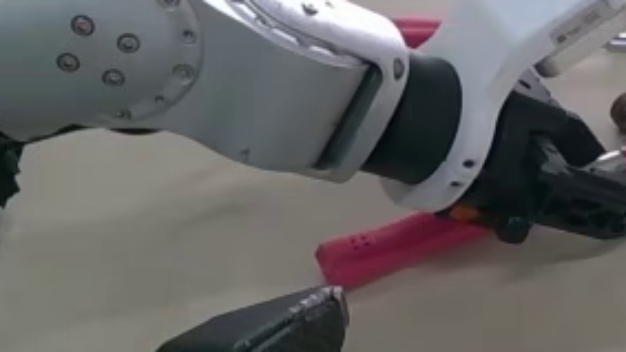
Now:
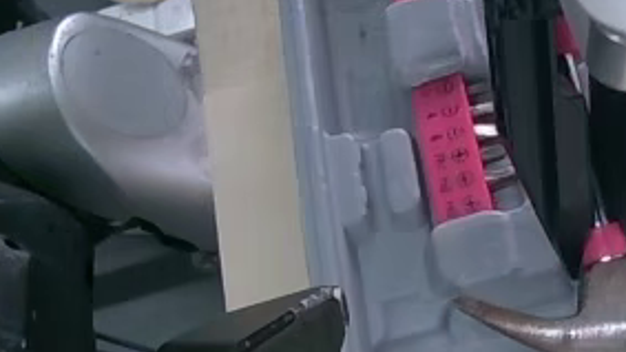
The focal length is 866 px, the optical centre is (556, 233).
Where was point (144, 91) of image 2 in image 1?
out of view
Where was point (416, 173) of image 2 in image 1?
out of view
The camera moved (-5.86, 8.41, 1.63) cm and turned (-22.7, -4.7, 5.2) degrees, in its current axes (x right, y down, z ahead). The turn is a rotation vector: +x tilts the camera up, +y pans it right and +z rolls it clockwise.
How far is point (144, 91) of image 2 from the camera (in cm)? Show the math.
Match in image 1: out of view, so can't triangulate
Depth by eye ≈ 38.2 cm
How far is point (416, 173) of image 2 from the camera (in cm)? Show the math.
Match in image 1: out of view, so can't triangulate
Depth by eye ≈ 24.3 cm
